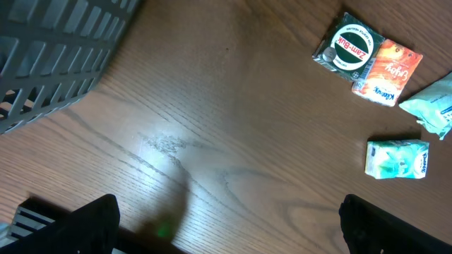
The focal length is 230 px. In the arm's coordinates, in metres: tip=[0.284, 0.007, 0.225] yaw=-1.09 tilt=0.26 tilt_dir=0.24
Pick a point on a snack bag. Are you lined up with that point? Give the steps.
Snack bag: at (380, 87)
Where the gripper would land: (216, 117)
Offset right in the image ≈ 0.211 m
Offset up in the image ≈ 0.046 m
Image right, in the arm's axes = (cos(yaw), sin(yaw)) = (cos(-1.09), sin(-1.09)) = (0.462, -0.887)
Image up, in the arm's axes = (-sin(yaw), cos(yaw)) = (0.887, 0.462)
Move = offset right × image right + offset up × image up = 0.211 × (0.462, -0.887) + 0.046 × (0.887, 0.462) = (0.138, -0.166) m
New position = tip + move = (0.284, 0.007) + (0.138, -0.166) = (0.422, -0.159) m
Length of the move = √(0.138² + (-0.166)²) = 0.216 m
Lined up (within 0.02 m)? 0.216 ≥ 0.02, so no
